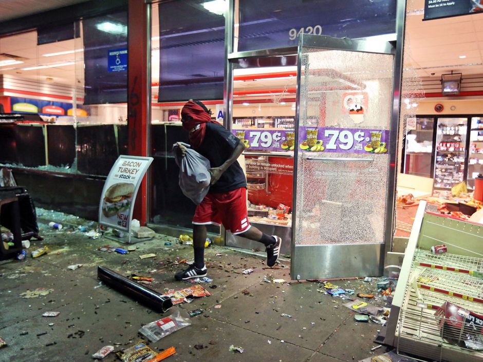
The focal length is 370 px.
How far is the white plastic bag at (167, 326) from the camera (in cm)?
279.1
